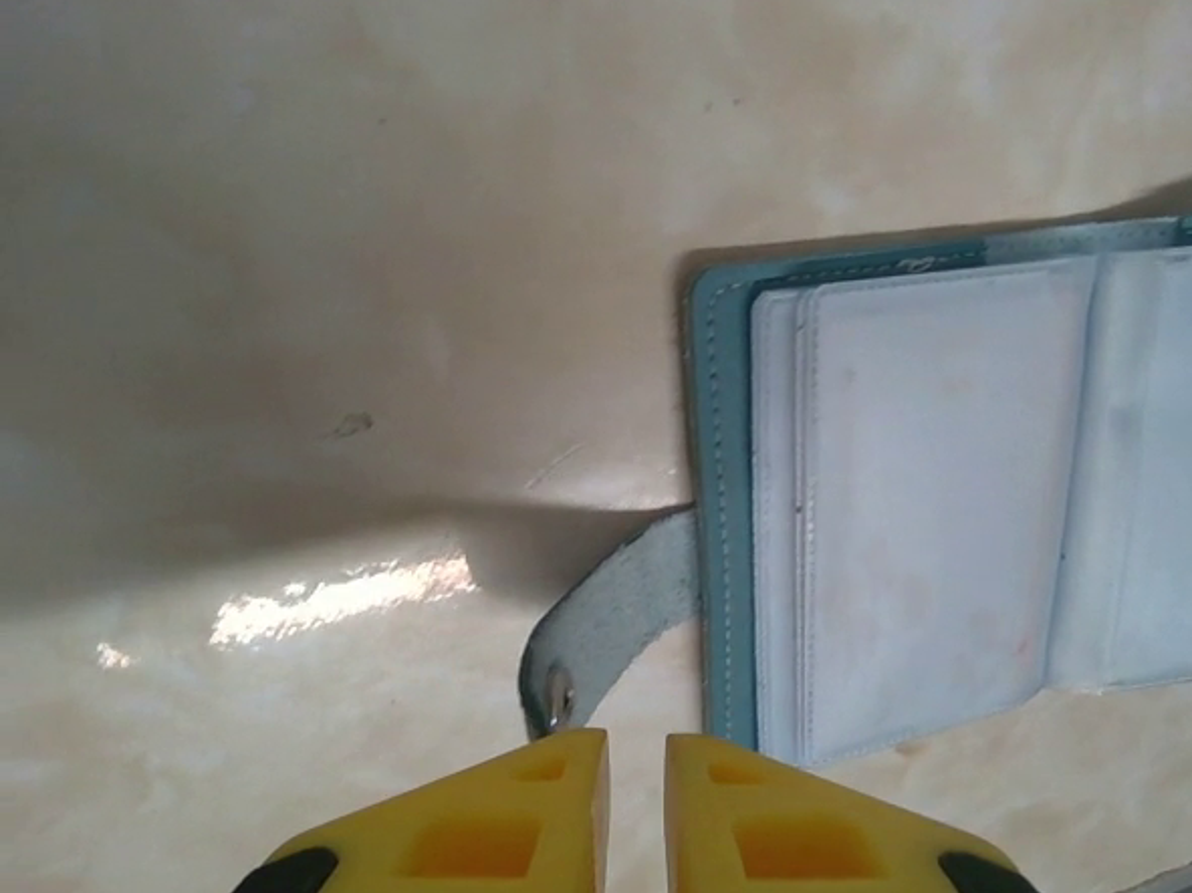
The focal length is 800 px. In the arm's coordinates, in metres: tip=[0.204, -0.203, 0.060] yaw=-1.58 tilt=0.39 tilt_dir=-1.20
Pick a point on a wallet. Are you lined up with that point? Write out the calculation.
Wallet: pixel (993, 458)
Spot straight below the gripper: (576, 664)
Offset right in the image ~ 0.087 m
Offset up in the image ~ 0.019 m
Image right, in the arm's axes = (cos(yaw), sin(yaw)) = (cos(-1.58), sin(-1.58)) = (-0.009, -1.000)
Image up, in the arm's axes = (-sin(yaw), cos(yaw)) = (1.000, -0.009)
Move = offset right * image right + offset up * image up = 0.087 * (-0.009, -1.000) + 0.019 * (1.000, -0.009) = (0.018, -0.087) m
Target = tip + move = (0.204, -0.203) + (0.018, -0.087) = (0.222, -0.290) m
Distance to move = sqrt(0.018**2 + (-0.087)**2) = 0.089 m
Lined up (within 0.02 m)? 0.089 >= 0.02, so no
